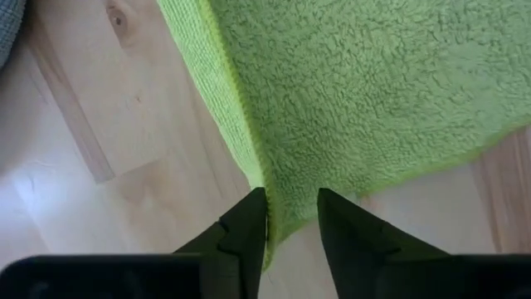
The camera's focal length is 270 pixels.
<question>I'm aiming for the flat lime green microfibre towel at <364, 99>: left or right from here?</question>
<answer>right</answer>
<question>In camera terms, does the TCP go up or down to point at the flat lime green microfibre towel at <364, 99>?</question>
<answer>up</answer>
